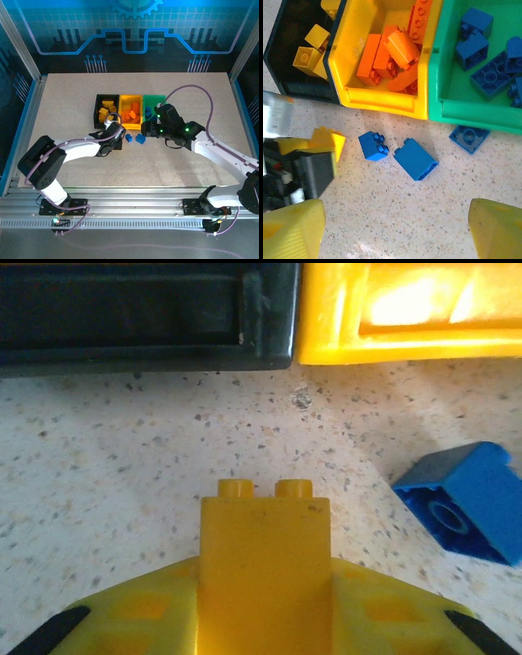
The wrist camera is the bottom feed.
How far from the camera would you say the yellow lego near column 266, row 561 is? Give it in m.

Its depth is about 0.078 meters.

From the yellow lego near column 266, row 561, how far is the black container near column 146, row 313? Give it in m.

I get 0.072 meters.

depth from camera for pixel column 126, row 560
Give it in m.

The depth is 0.112 meters.

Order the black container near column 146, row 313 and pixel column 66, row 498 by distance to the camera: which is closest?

Going with the black container near column 146, row 313.

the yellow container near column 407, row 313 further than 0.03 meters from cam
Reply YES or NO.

YES

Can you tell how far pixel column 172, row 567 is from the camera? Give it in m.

Somewhere near 0.083 meters.

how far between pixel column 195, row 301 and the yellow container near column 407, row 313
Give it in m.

About 0.057 meters.

